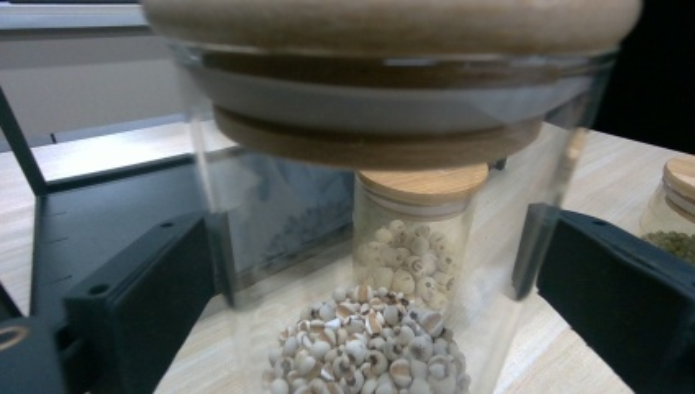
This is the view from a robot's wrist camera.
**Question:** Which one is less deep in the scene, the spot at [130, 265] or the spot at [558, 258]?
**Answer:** spot at [130, 265]

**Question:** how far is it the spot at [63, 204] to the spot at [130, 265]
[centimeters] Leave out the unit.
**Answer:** 29.8

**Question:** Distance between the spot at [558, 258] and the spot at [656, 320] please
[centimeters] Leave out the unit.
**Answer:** 2.6

